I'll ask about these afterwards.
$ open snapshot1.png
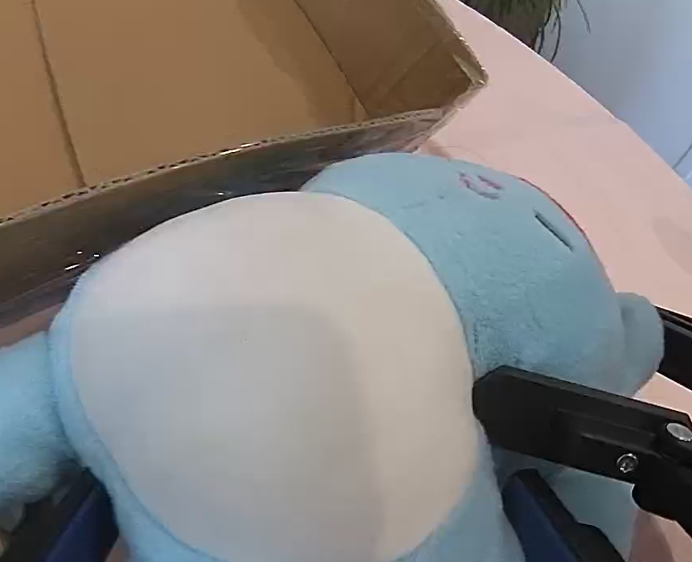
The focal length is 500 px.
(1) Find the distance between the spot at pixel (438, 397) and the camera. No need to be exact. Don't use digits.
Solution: One hundred eighteen millimetres.
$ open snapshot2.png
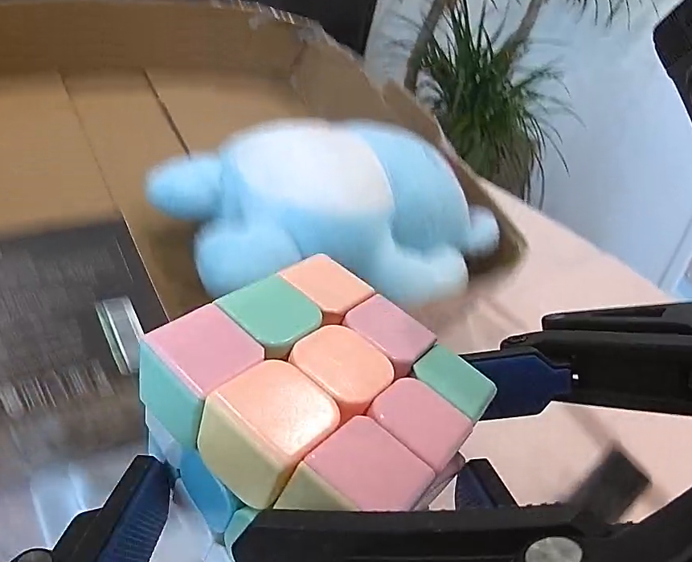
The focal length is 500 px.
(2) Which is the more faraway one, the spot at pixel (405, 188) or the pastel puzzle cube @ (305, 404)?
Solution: The spot at pixel (405, 188).
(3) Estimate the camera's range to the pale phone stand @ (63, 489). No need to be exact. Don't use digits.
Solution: One hundred sixty-six millimetres.
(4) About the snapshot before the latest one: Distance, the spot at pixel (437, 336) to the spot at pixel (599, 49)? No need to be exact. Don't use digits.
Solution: One thousand eight hundred thirty-four millimetres.
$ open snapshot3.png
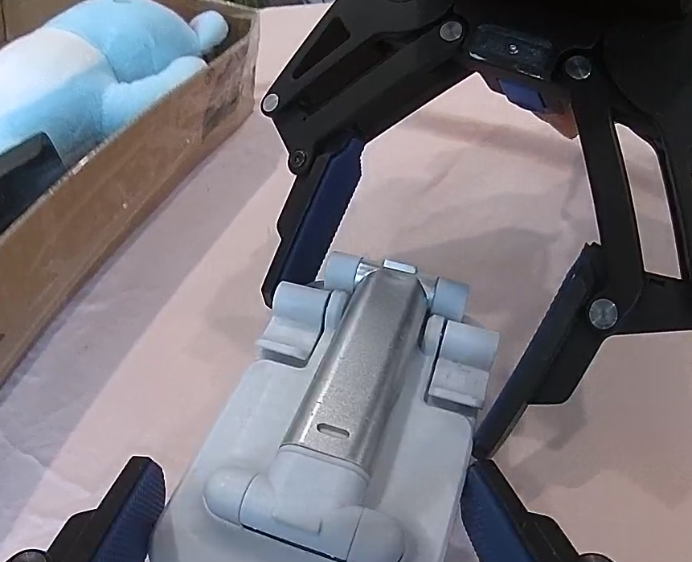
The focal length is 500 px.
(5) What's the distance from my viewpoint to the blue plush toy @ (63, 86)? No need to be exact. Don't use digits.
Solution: Two hundred twenty-three millimetres.
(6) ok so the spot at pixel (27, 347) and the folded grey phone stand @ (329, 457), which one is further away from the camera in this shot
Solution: The spot at pixel (27, 347).
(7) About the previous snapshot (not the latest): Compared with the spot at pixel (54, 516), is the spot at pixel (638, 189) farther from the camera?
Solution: Yes.
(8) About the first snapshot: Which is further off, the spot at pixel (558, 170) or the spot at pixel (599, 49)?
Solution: The spot at pixel (599, 49).
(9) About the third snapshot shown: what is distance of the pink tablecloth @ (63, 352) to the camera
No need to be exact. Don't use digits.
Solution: Two hundred two millimetres.
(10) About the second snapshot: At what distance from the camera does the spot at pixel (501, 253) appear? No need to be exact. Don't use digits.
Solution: Three hundred fifty-two millimetres.
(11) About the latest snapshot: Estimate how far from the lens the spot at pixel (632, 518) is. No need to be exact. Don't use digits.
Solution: One hundred thirty-one millimetres.
